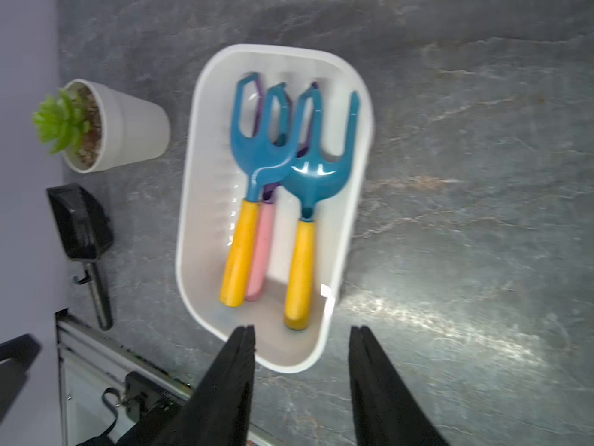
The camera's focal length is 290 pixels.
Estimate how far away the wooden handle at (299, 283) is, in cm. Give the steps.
Real size ≈ 9.8 cm
Opposite edges: (296, 329), (304, 220)
Size in pixels = √((304 − 296)² + (329 − 220)²) = 109 px
Distance from the camera = focal length × real size / size in pixels = 290 × 9.8 / 109 = 26.1 cm
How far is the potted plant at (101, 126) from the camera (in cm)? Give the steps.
Real size ≈ 8.8 cm
Opposite edges: (84, 172), (115, 90)
Size in pixels = √((115 − 84)² + (172 − 90)²) = 88 px
Distance from the camera = focal length × real size / size in pixels = 290 × 8.8 / 88 = 29.0 cm
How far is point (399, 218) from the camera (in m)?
0.25
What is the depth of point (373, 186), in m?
0.26
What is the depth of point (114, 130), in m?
0.29
